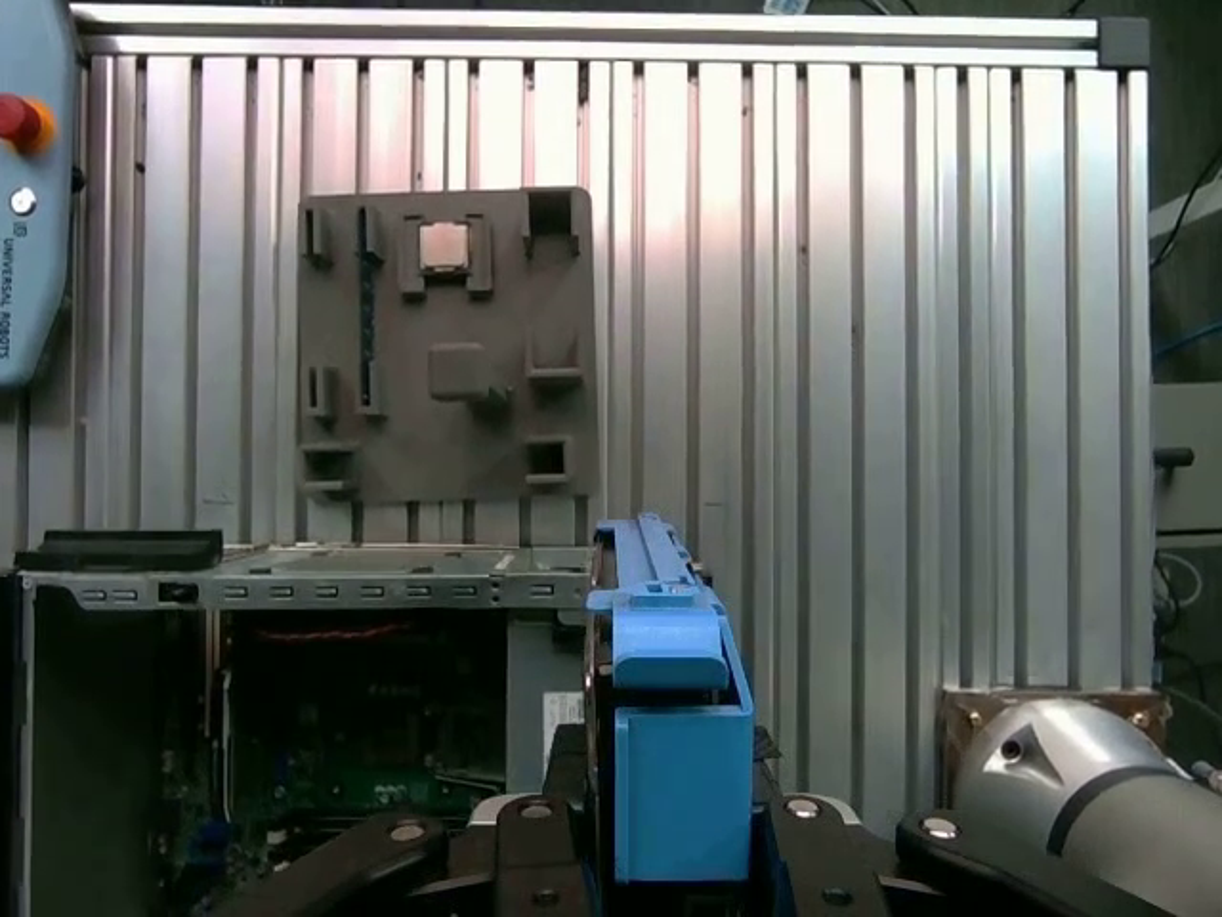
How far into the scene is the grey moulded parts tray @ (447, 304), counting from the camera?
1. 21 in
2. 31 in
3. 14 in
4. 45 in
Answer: 1.
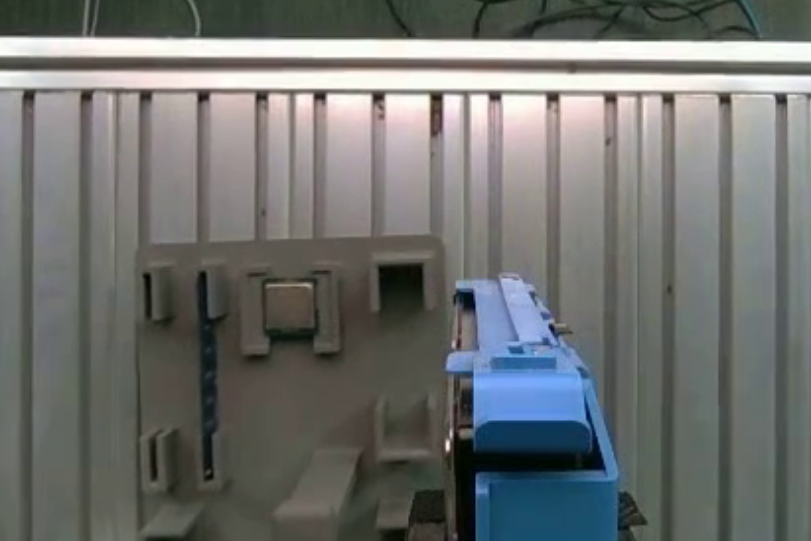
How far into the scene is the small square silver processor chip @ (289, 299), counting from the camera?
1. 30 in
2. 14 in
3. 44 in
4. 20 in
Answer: 4.
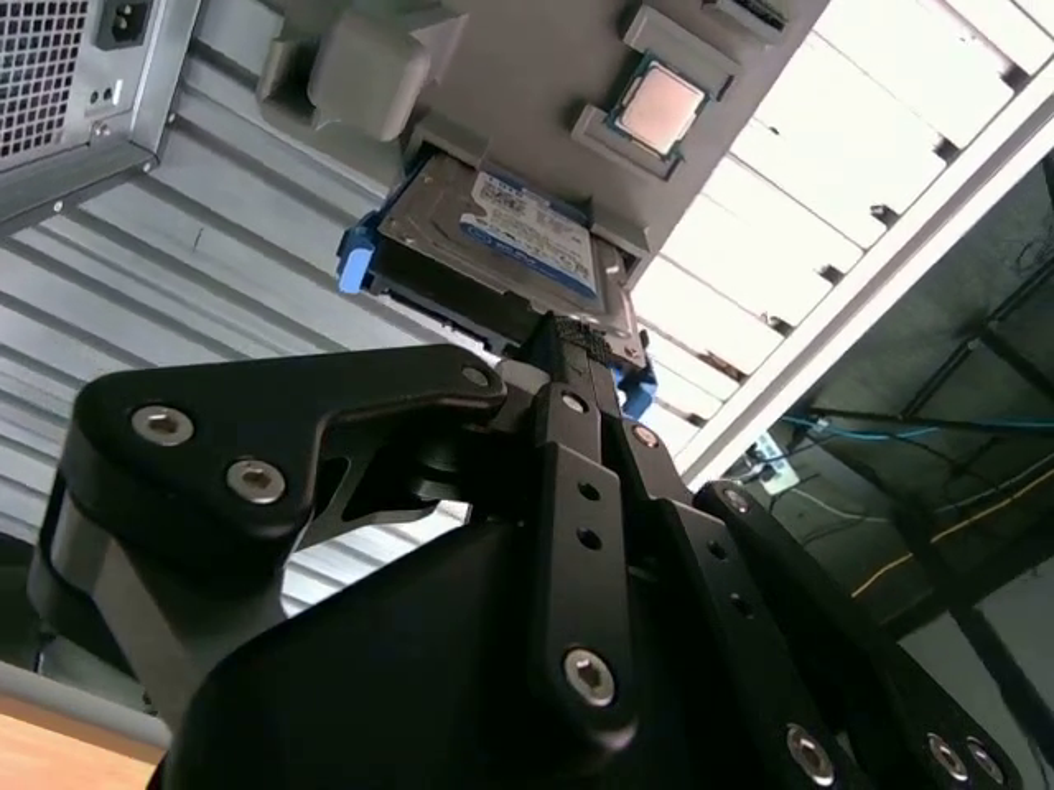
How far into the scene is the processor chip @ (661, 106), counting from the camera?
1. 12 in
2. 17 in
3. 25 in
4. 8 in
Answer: 1.
